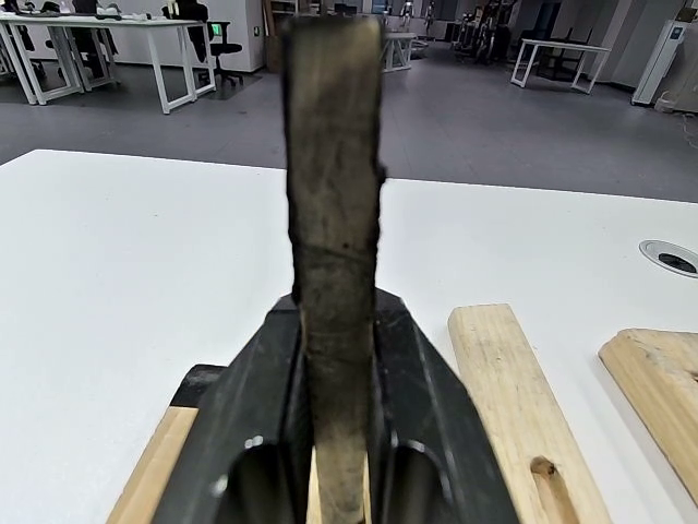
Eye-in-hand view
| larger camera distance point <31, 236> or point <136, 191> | point <136, 191> |
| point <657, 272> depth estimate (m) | 0.286 |
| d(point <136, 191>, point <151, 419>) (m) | 0.261 |
